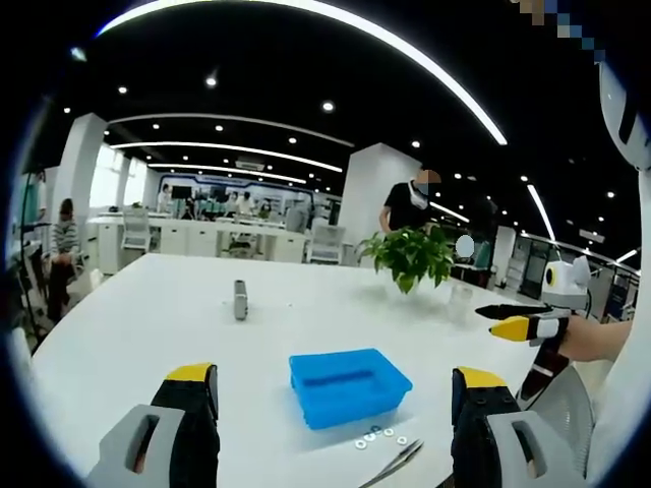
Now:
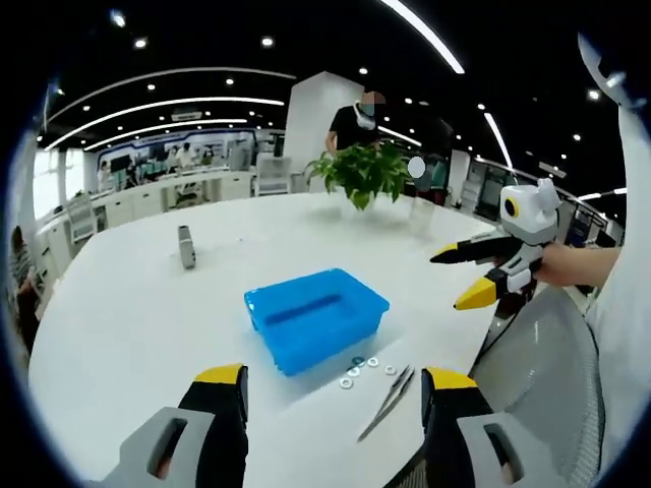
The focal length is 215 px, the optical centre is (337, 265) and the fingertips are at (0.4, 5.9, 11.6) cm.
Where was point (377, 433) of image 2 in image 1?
[377, 487]
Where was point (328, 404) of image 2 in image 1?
[341, 457]
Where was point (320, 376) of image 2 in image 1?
[340, 435]
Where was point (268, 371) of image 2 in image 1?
[296, 422]
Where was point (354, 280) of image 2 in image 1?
[386, 361]
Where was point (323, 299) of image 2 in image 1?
[357, 373]
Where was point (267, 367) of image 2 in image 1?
[296, 419]
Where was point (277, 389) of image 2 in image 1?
[301, 438]
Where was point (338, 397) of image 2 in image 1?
[351, 454]
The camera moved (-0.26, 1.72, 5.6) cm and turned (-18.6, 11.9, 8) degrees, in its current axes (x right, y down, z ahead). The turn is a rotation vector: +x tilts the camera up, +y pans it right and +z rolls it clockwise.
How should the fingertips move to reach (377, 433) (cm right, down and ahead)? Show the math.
Same point in image 1: (377, 487)
Lens distortion: too large to triangulate
Estimated depth ≈ 16.8 cm
Right of the camera ≈ 4.1 cm
Down from the camera ≈ 17.2 cm
Offset = (right, down, depth) - fingertips = (4.1, 17.2, 16.8) - (0.4, 5.9, 11.6) = (3.7, 11.3, 5.2) cm
Between the fingers? no
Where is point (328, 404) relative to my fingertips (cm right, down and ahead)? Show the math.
Same point in image 1: (341, 457)
Lens distortion: too large to triangulate
Estimated depth ≈ 19.8 cm
Right of the camera ≈ -1.1 cm
Down from the camera ≈ 15.0 cm
Offset = (right, down, depth) - fingertips = (-1.1, 15.0, 19.8) - (0.4, 5.9, 11.6) = (-1.5, 9.1, 8.2) cm
Between the fingers? no
